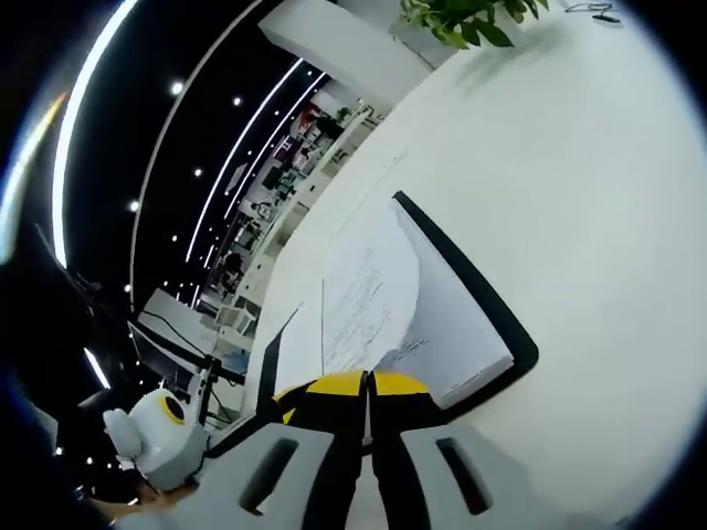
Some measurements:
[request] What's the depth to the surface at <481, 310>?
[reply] About 14.1 cm.
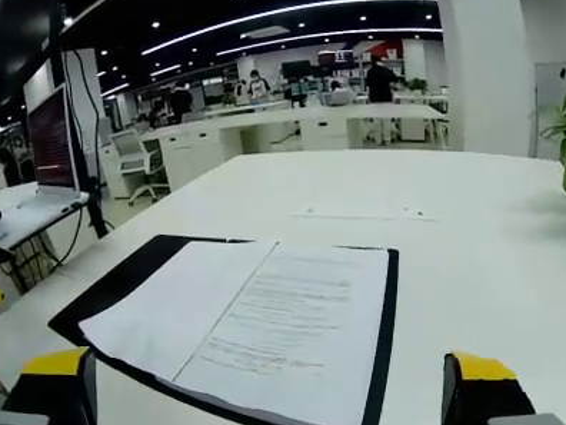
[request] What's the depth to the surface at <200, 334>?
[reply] About 32.2 cm.
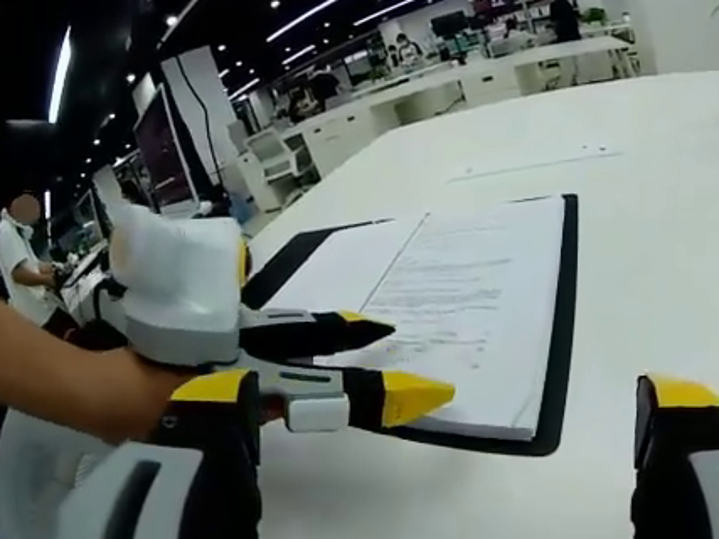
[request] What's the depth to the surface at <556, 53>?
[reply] About 189.9 cm.
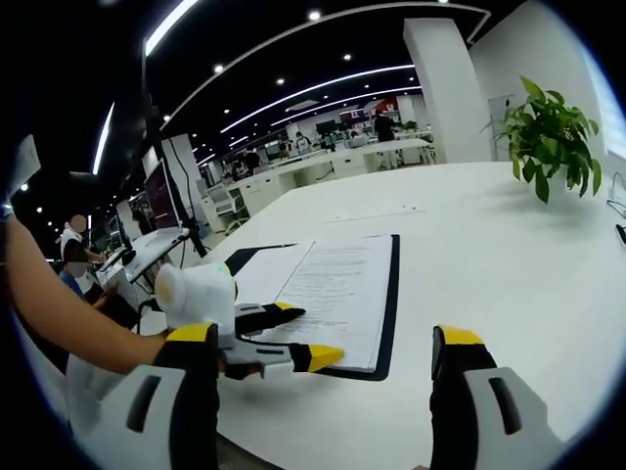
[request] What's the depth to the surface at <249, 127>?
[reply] About 530.1 cm.
